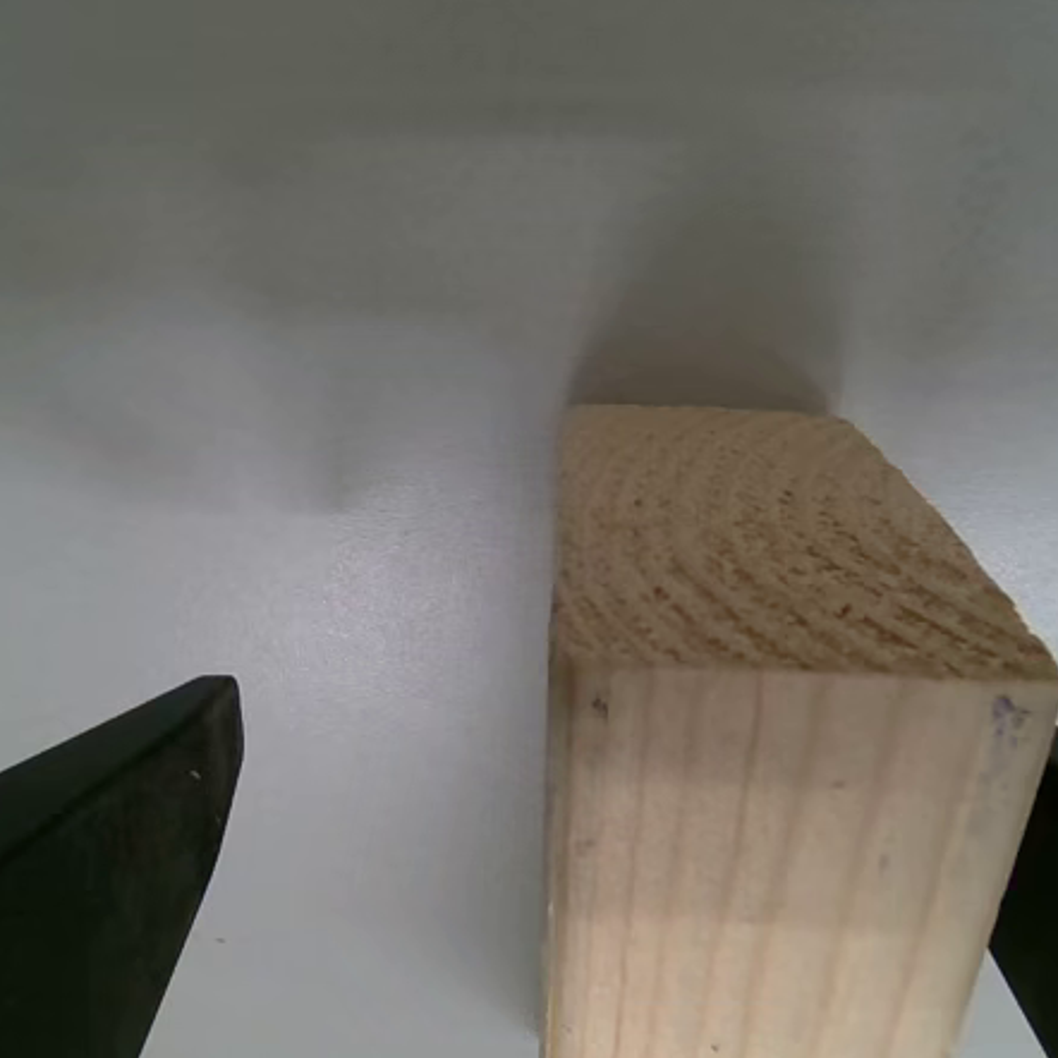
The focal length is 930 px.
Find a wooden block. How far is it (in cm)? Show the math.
Pixel: (803, 702)
Opposite edges: (552, 762), (1040, 770)
Span in pixels = sqrt((1040 - 552)^2 + (770 - 762)^2) = 488 px
Physical span ≈ 3.6 cm
Distance = focal length * physical span / span in pixels = 930 * 3.6 / 488 = 6.9 cm
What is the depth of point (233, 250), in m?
0.116
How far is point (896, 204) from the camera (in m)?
0.109
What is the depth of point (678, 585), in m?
0.077
